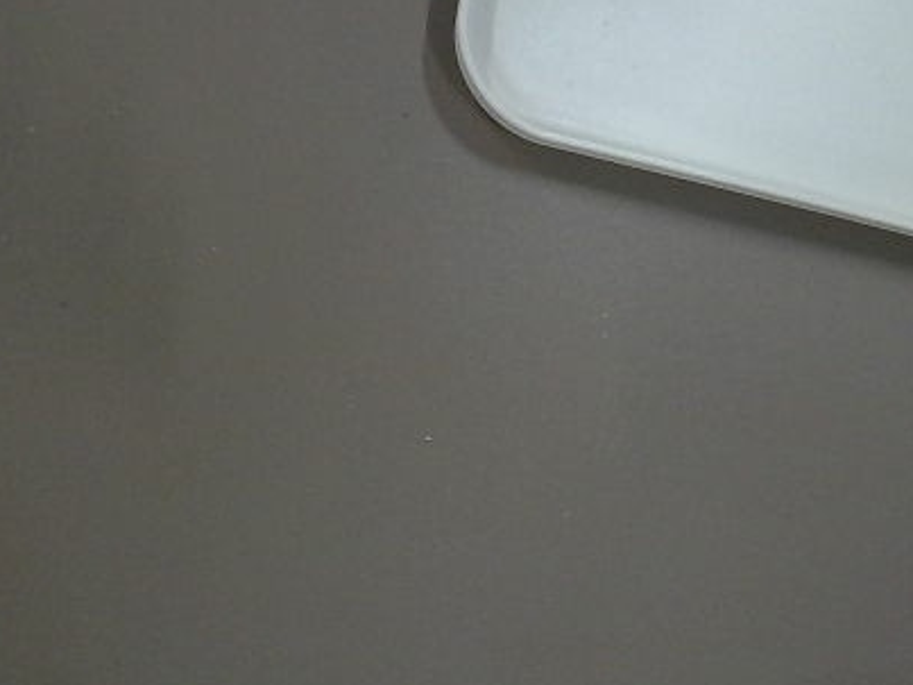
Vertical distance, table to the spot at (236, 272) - 0.0 centimetres.
